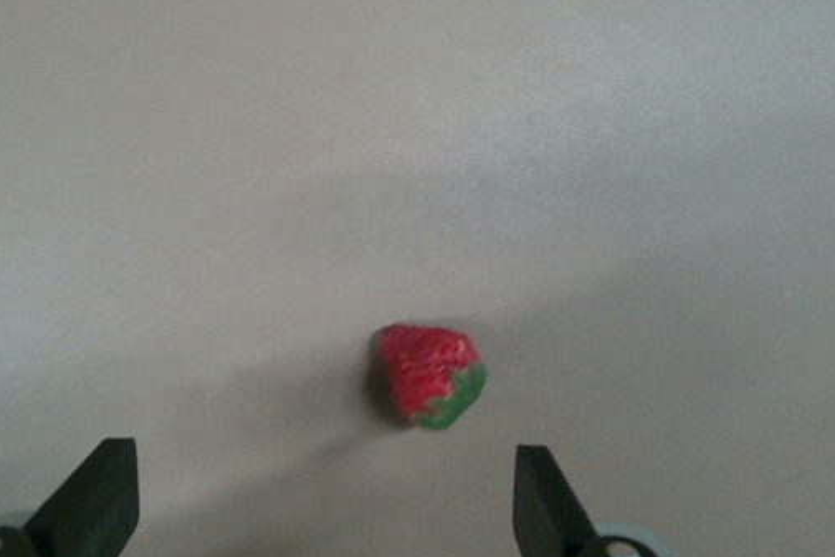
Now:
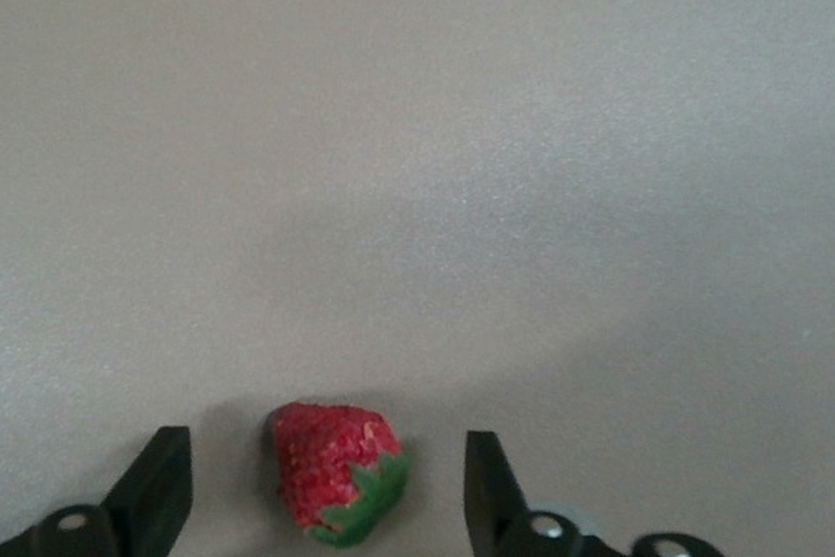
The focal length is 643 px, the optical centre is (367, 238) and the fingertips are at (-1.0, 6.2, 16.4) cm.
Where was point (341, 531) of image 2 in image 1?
[441, 415]
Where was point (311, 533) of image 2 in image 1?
[417, 417]
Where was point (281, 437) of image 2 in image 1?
[390, 348]
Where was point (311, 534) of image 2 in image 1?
[417, 418]
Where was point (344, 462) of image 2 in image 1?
[445, 366]
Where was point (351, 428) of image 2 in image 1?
[448, 343]
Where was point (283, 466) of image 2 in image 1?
[392, 370]
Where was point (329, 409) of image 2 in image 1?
[427, 329]
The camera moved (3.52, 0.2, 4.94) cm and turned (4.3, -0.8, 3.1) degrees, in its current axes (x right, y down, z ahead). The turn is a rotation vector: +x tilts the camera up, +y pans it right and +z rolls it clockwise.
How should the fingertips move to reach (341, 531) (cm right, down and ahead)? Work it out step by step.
Match in image 1: (441, 415)
Lens distortion: small
With the camera's turn undone = (441, 415) rotated by (-4.3, 0.8, -3.1) degrees = (463, 464)
Disparity in x = 463 - 341 = 122 px
Pixels from centre = 463 - 367 = 96 px
Depth = (focal length * move right - pixels from centre * move ahead) / disparity = (643 * 3.52 - 96 * 4.94) / 122 = (2263.36 - 474.24) / 122 = 1789.12 / 122 = 14.7 cm
Right of the camera = (x - centre x) * depth / focal length = (341 - 367) * 14.7 / 643 = -0.6 cm
Down from the camera = (y - centre y) * depth / focal length = (531 - 238) * 14.7 / 643 = 6.7 cm
Offset = (right, down, depth) - fingertips = (-0.6, 6.7, 14.7) - (-1.0, 6.2, 16.4) = (0.4, 0.5, -1.7) cm
Between the fingers? yes
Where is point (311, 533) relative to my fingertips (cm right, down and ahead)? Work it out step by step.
Match in image 1: (417, 417)
Lens distortion: small
With the camera's turn undone = (417, 417) rotated by (-4.3, 0.8, -3.1) degrees = (439, 467)
Disparity in x = 439 - 311 = 128 px
Pixels from centre = 439 - 367 = 72 px
Depth = (focal length * move right - pixels from centre * move ahead) / disparity = (643 * 3.52 - 72 * 4.94) / 128 = (2263.36 - 355.68) / 128 = 1907.68 / 128 = 14.9 cm
Right of the camera = (x - centre x) * depth / focal length = (311 - 367) * 14.9 / 643 = -1.3 cm
Down from the camera = (y - centre y) * depth / focal length = (533 - 238) * 14.9 / 643 = 6.8 cm
Offset = (right, down, depth) - fingertips = (-1.3, 6.8, 14.9) - (-1.0, 6.2, 16.4) = (-0.3, 0.6, -1.5) cm
Between the fingers? yes
